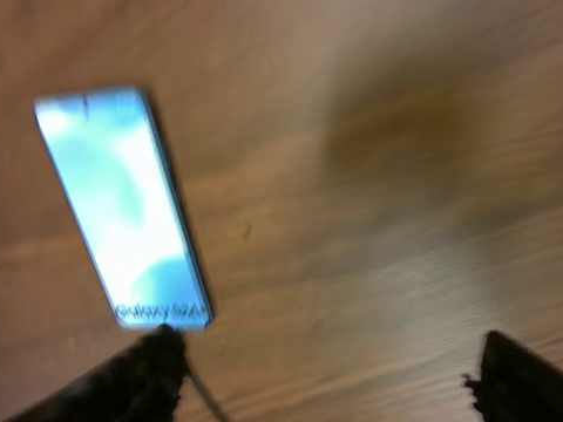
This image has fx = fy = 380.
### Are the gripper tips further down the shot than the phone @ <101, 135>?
yes

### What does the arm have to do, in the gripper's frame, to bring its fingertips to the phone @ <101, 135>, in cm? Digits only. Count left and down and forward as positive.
(+13.4, -2.0, +13.9)

